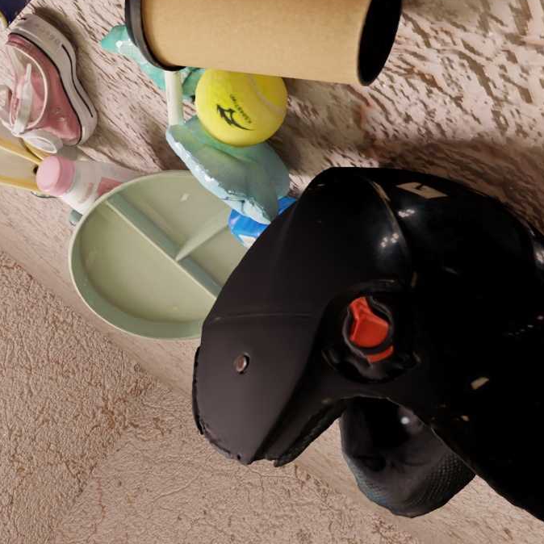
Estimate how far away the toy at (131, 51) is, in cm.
59.2
